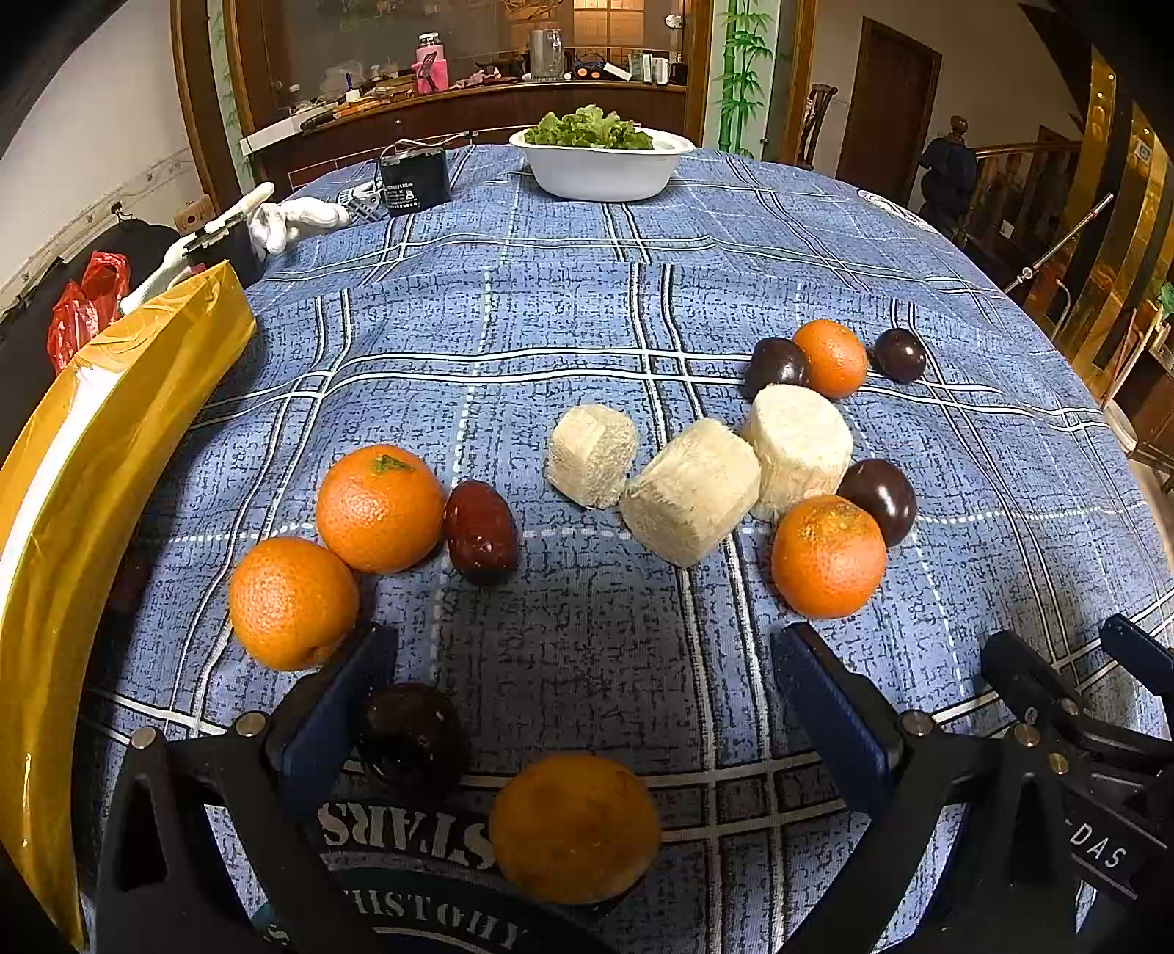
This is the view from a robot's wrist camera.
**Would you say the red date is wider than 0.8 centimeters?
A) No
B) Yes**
B

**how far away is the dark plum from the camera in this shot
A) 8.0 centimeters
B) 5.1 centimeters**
A

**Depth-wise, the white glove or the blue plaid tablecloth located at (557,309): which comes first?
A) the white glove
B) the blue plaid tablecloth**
B

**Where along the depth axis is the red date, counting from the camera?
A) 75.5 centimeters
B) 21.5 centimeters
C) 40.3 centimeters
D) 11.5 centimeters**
D

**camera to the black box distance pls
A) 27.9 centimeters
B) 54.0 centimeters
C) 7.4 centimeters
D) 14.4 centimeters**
A

